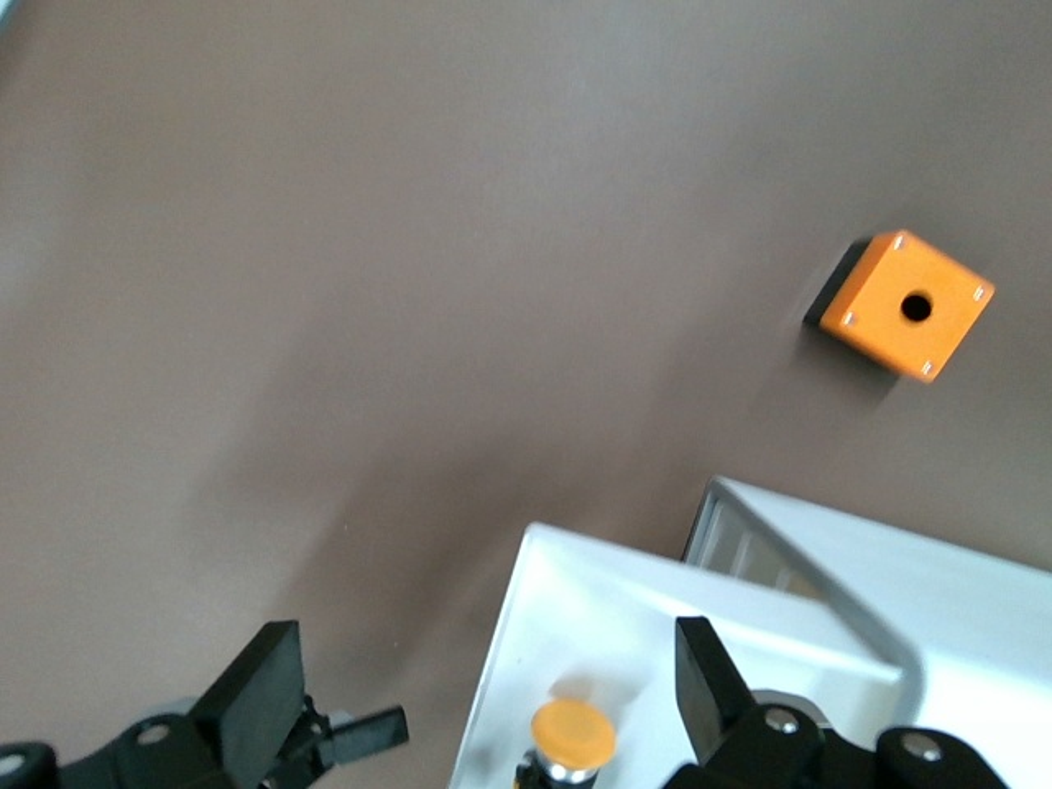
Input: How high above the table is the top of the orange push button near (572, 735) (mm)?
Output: 251 mm
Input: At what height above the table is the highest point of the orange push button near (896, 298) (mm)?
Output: 63 mm
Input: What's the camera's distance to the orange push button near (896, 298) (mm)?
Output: 420 mm
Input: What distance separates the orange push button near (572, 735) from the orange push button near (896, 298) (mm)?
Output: 341 mm
